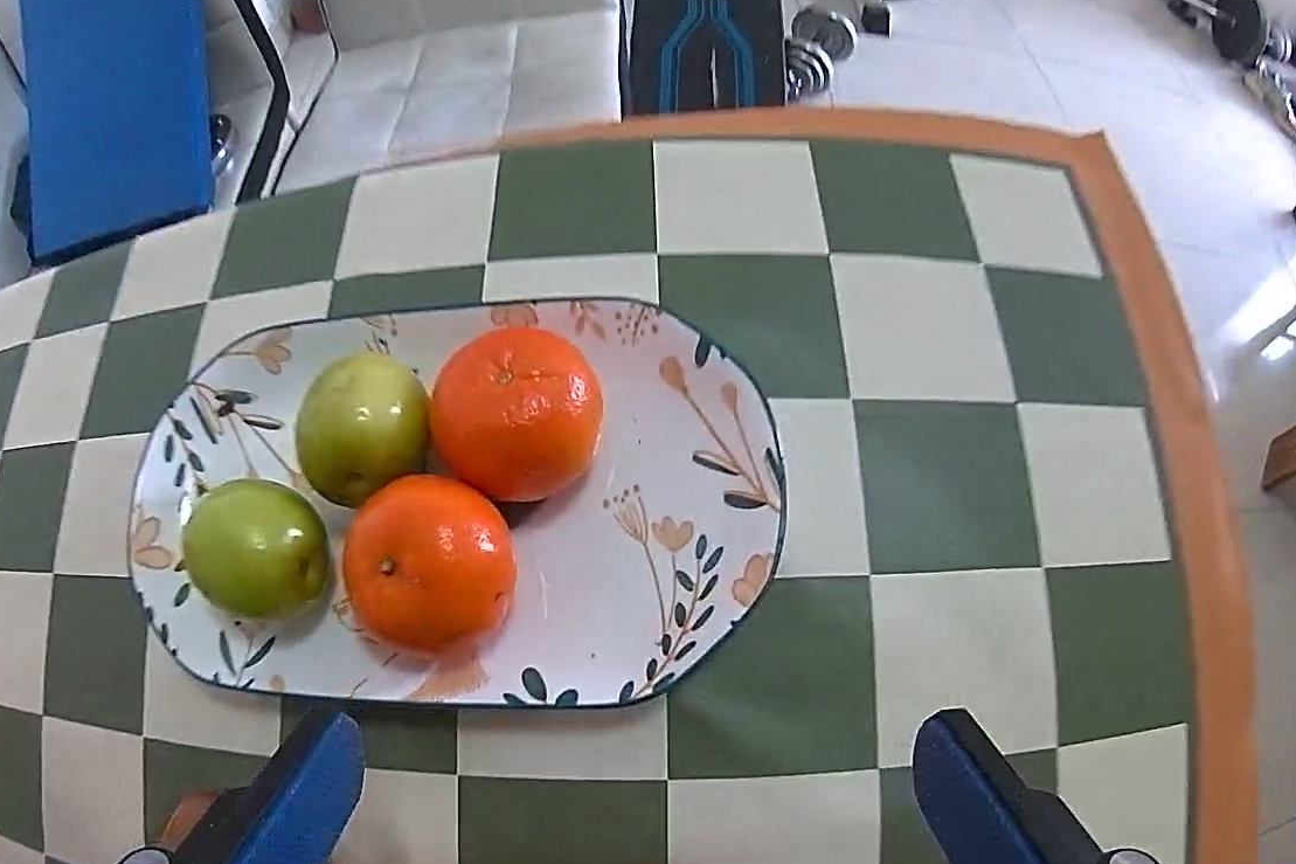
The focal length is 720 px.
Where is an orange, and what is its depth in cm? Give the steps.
Position in the image: (520, 399)
Edges: (516, 326), (516, 500)
Size in pixels = 500 − 326 = 174 px
True size ≈ 6.3 cm
Distance = focal length × true size / size in pixels = 720 × 6.3 / 174 = 26.1 cm
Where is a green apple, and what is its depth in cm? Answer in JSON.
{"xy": [364, 409], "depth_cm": 24.3}
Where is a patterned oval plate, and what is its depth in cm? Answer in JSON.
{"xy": [637, 567], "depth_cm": 27.0}
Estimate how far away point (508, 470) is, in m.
0.245
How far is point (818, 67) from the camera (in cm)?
117.1
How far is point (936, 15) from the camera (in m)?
1.372
